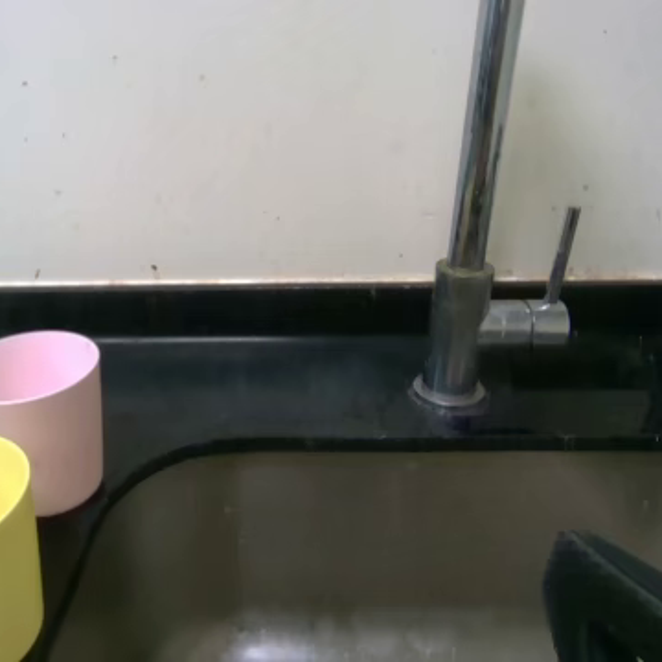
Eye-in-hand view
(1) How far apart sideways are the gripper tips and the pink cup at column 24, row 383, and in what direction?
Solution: 13.5cm left
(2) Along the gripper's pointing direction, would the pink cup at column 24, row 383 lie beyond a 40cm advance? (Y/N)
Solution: N
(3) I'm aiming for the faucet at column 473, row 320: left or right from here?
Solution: Right
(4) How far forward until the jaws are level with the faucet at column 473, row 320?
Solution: Approx. 30.0cm
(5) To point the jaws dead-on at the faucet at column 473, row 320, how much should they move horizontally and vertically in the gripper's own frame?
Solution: 14.6cm right, then 11.3cm down
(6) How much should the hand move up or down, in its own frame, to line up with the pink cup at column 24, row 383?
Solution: 11.3cm down
